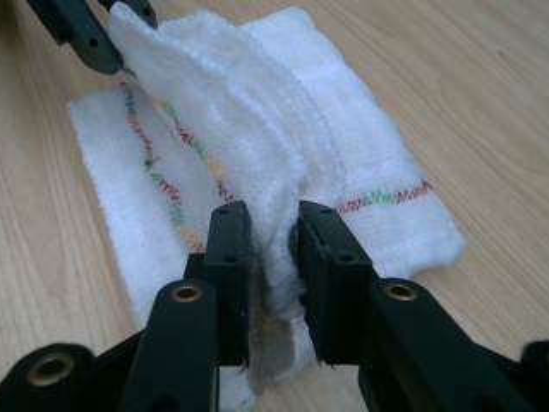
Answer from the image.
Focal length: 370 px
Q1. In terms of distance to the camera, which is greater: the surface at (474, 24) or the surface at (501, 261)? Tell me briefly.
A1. That's the surface at (474, 24).

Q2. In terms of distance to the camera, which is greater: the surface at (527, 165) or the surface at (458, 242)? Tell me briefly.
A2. That's the surface at (527, 165).

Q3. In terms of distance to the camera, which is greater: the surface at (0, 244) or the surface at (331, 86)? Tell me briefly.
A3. That's the surface at (331, 86).

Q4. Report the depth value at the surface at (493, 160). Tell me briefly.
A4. The surface at (493, 160) sits about 20.9 centimetres away.

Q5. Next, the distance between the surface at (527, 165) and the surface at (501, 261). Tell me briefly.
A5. About 6.7 centimetres, straight-line.

